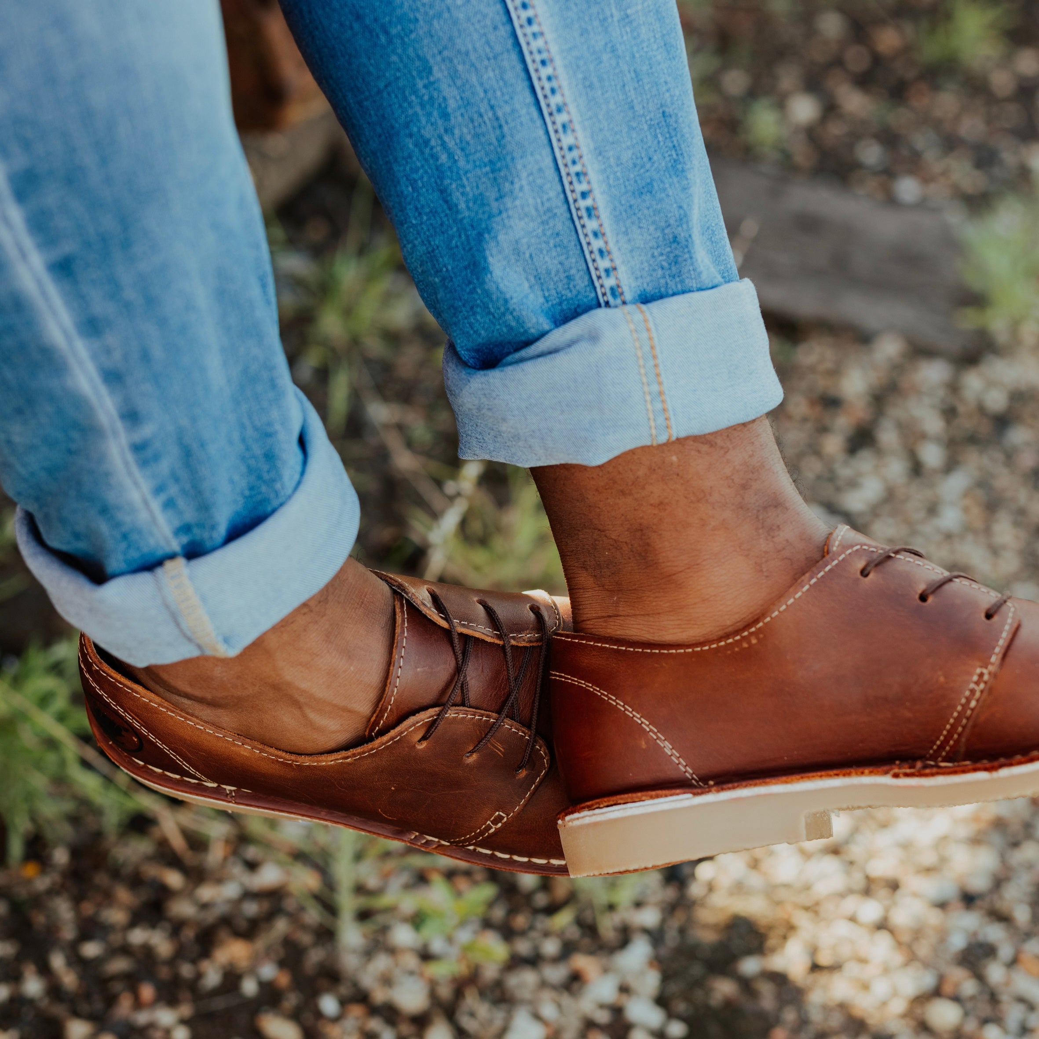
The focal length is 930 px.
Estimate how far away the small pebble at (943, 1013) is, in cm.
143.3
